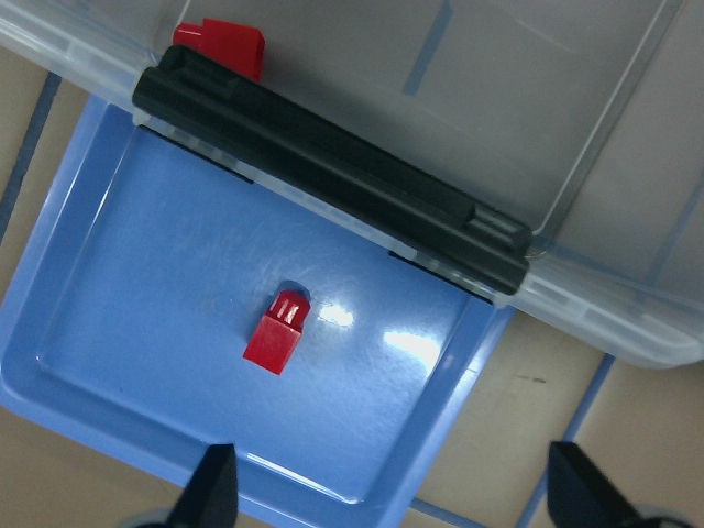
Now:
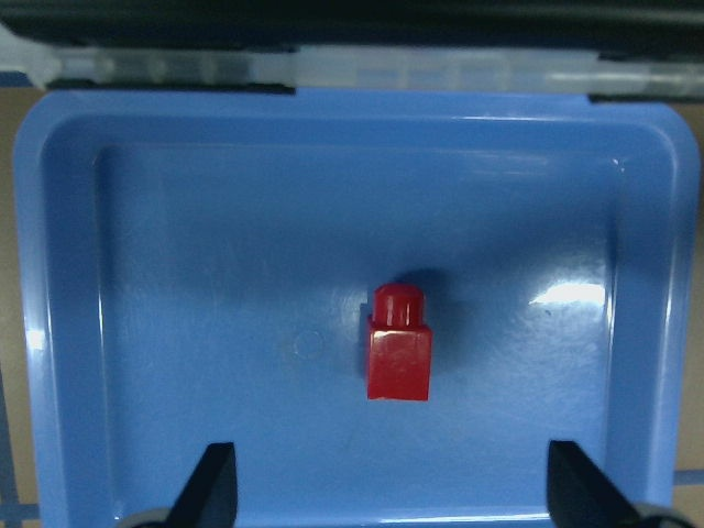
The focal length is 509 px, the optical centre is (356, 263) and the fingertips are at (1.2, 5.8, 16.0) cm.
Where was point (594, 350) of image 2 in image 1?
[406, 396]
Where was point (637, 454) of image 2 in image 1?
[398, 476]
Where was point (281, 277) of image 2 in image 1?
[225, 253]
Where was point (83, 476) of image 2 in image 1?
[31, 318]
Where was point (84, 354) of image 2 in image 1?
[72, 239]
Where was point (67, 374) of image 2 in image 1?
[56, 245]
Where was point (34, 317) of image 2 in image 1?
[53, 197]
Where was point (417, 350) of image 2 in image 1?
[288, 341]
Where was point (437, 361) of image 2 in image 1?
[299, 354]
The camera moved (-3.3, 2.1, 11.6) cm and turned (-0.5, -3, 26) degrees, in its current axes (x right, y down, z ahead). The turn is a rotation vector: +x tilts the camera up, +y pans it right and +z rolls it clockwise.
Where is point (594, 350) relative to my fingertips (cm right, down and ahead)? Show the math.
Same point in image 1: (406, 396)
Lens distortion: small
Corrected for the turn = (406, 396) rotated by (0.5, 3, -26) degrees = (485, 351)
Parallax in x = 485 - 594 = -109 px
Pixels from centre = 485 - 356 = 129 px
Depth = (focal length * move right - pixels from centre * move ahead) / parallax = (509 * (-3.3) - 129 * 11.6) / (-109) = (-1679.7 - 1496.4) / (-109) = -3176.1 / (-109) = 29.1 cm
Right of the camera = (x - centre x) * depth / focal length = (594 - 356) * 29.1 / 509 = 13.6 cm
Down from the camera = (y - centre y) * depth / focal length = (350 - 263) * 29.1 / 509 = 5.0 cm
From the fingertips = (right, down, depth) - fingertips = (13.6, 5.0, 29.1) - (1.2, 5.8, 16.0) = (12.4, -0.8, 13.1) cm
Between the fingers? no
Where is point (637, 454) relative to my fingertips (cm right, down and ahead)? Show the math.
Same point in image 1: (398, 476)
Lens distortion: small
Corrected for the turn = (398, 476) rotated by (0.5, 3, -26) degrees = (513, 427)
Parallax in x = 513 - 637 = -124 px
Pixels from centre = 513 - 356 = 157 px
Depth = (focal length * move right - pixels from centre * move ahead) / parallax = (509 * (-3.3) - 157 * 11.6) / (-124) = (-1679.7 - 1821.2) / (-124) = -3500.9 / (-124) = 28.2 cm
Right of the camera = (x - centre x) * depth / focal length = (637 - 356) * 28.2 / 509 = 15.6 cm
Down from the camera = (y - centre y) * depth / focal length = (454 - 263) * 28.2 / 509 = 10.6 cm
From the fingertips = (right, down, depth) - fingertips = (15.6, 10.6, 28.2) - (1.2, 5.8, 16.0) = (14.4, 4.8, 12.2) cm
Between the fingers? no
